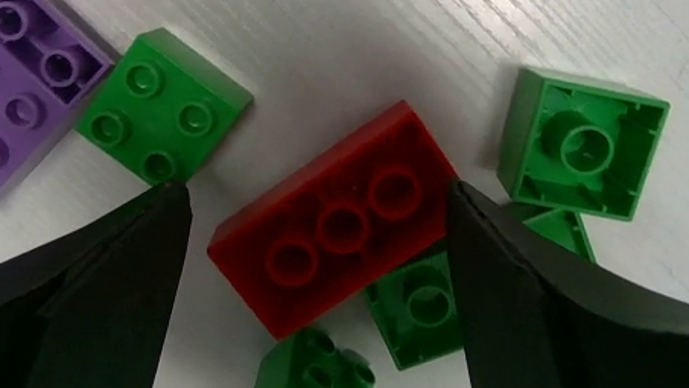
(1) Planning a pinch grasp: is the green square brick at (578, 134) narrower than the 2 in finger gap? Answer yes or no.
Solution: yes
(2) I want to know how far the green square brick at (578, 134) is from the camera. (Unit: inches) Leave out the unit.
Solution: 5.9
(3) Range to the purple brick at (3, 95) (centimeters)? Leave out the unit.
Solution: 15.1
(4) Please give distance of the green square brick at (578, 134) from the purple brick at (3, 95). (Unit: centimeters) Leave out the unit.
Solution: 14.6
